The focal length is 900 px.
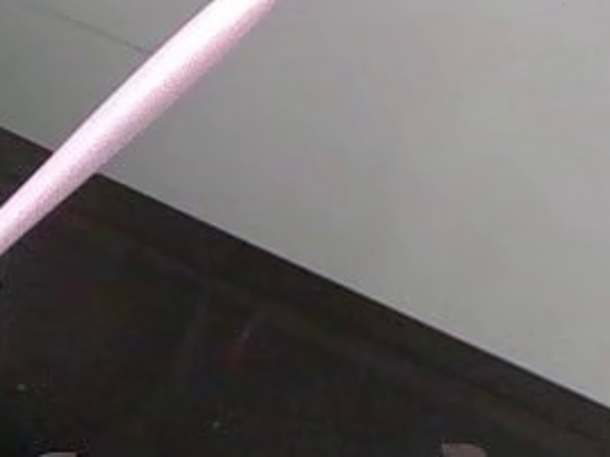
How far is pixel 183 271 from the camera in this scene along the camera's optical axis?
40.8 cm

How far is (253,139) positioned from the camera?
2.432ft

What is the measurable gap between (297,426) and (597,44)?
41.6 centimetres

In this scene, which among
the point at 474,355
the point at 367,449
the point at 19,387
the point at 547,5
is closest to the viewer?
the point at 19,387

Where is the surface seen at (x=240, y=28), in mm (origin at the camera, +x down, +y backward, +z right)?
(-41, -179, -13)

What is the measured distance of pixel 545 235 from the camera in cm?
72.7

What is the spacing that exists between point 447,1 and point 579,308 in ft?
0.884

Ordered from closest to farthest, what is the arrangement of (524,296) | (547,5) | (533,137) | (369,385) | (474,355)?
(369,385)
(474,355)
(547,5)
(533,137)
(524,296)

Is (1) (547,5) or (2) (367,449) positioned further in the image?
(1) (547,5)

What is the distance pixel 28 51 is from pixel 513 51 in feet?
1.304

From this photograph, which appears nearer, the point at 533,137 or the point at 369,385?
the point at 369,385

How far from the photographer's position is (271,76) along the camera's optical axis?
71.3cm

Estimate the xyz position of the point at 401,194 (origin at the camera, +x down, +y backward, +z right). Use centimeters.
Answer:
(-2.9, -73.6, 7.6)

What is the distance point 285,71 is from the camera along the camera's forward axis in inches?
27.93

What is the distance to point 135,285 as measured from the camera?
39.1cm

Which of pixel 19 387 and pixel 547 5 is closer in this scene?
pixel 19 387

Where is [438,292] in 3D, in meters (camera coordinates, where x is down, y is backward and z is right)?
(0.051, -0.770, 0.108)

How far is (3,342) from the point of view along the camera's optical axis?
1.130 feet

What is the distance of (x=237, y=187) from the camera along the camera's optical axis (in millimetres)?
764

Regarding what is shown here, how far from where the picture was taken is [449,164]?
71.7 centimetres

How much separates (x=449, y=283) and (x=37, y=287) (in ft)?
1.494

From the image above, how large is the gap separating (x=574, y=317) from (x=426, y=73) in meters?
0.233

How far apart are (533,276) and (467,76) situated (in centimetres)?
17.5
